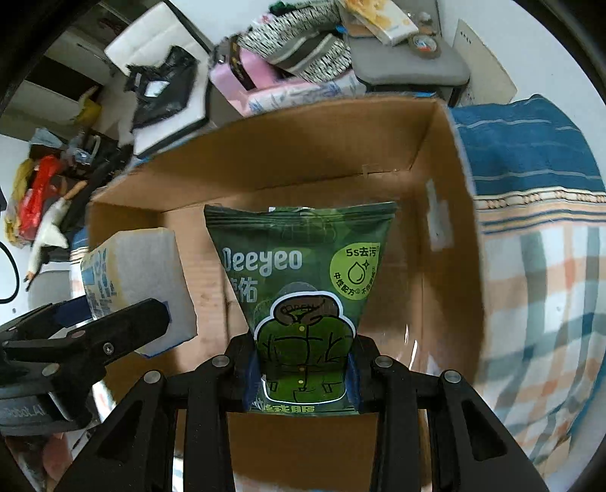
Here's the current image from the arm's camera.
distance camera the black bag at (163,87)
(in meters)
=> 0.65 m from the camera.
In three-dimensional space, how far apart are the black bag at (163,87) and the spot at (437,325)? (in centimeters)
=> About 113 cm, straight-line.
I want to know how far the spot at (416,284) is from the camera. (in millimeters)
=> About 187 mm from the camera.
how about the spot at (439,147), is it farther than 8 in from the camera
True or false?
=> False
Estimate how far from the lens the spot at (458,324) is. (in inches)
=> Around 4 in.
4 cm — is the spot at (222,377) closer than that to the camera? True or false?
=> False
